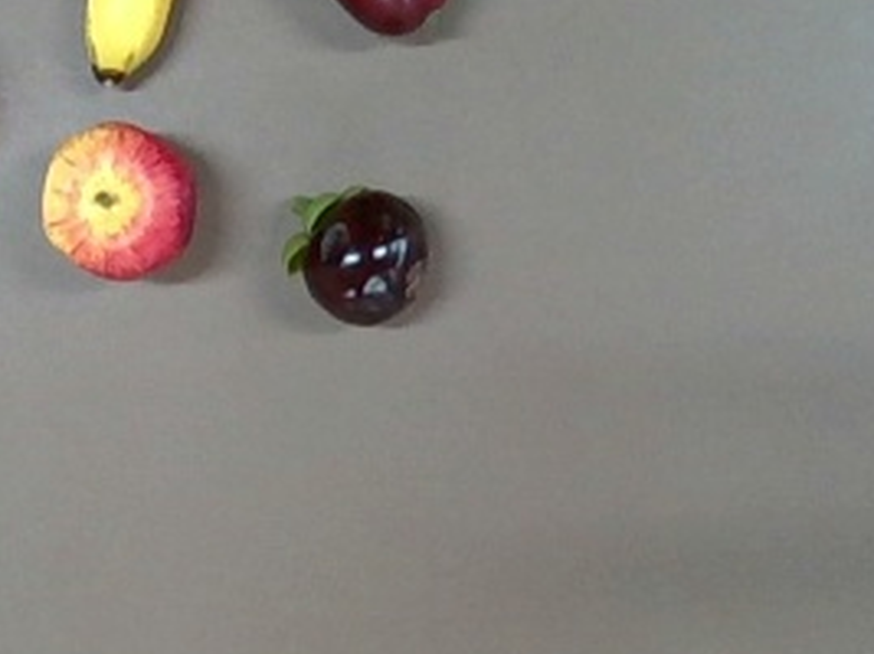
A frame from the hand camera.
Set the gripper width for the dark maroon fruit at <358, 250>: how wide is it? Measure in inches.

Edge to edge, the dark maroon fruit at <358, 250> spans 2.6 in.

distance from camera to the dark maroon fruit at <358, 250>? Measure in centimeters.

From the lens, the dark maroon fruit at <358, 250> is about 56.3 cm away.

